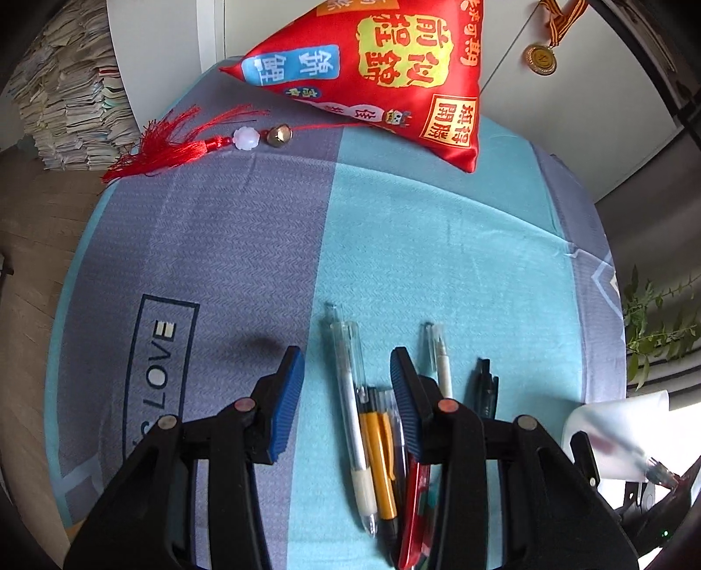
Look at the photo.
> Would you say point (566, 162) is behind point (256, 134), depth-wise, from the camera's view? Write 1 for yes and 0 for no.
1
> Would you say point (226, 402) is behind point (392, 155), depth-wise, from the camera's view? Write 1 for yes and 0 for no.
0
> Would you say point (146, 344) is behind point (570, 291), depth-wise, from the camera's view? Write 1 for yes and 0 for no.
0
> Please report the distance between the lens and point (241, 480). Use cm. Tell me briefly.
4.3 cm or so.
> Q: distance between point (566, 162) and point (392, 155), in cm? Tell me briefly.
approx 62.1 cm
> How far are point (241, 480) and point (256, 134) from each other, in cm? Tell me briefly.
roughly 20.7 cm
